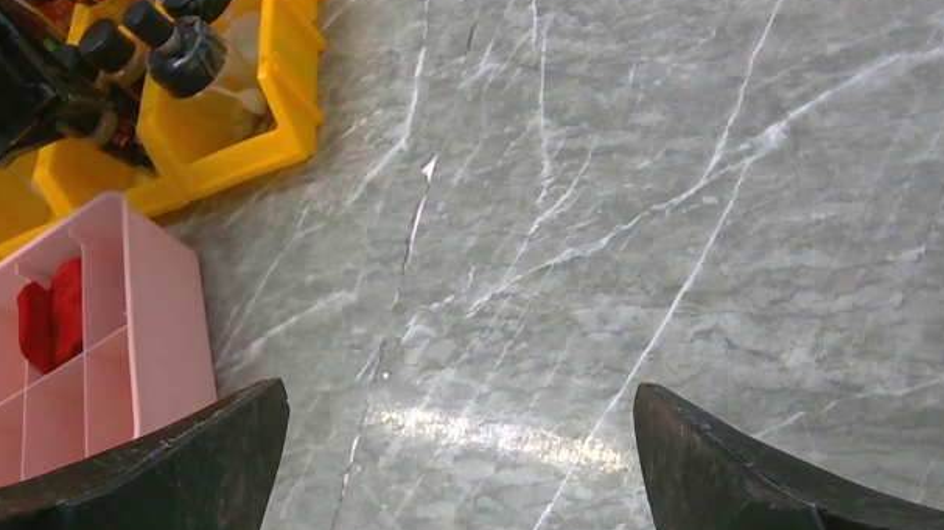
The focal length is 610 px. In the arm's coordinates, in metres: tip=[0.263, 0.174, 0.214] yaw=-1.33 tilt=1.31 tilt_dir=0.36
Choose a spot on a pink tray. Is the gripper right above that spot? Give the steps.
Pink tray: pixel (143, 375)
Where the gripper would land: (630, 500)
Offset right in the image ≈ -0.280 m
Offset up in the image ≈ 0.078 m
Image right, in the arm's axes = (cos(yaw), sin(yaw)) = (cos(-1.33), sin(-1.33)) = (0.238, -0.971)
Image up, in the arm's axes = (-sin(yaw), cos(yaw)) = (0.971, 0.238)
Move = offset right × image right + offset up × image up = -0.280 × (0.238, -0.971) + 0.078 × (0.971, 0.238) = (0.009, 0.290) m
Target = tip + move = (0.263, 0.174) + (0.009, 0.290) = (0.272, 0.464) m
Distance to move = √(0.009² + 0.290²) = 0.290 m
Lined up (within 0.02 m)? 0.290 ≥ 0.02, so no
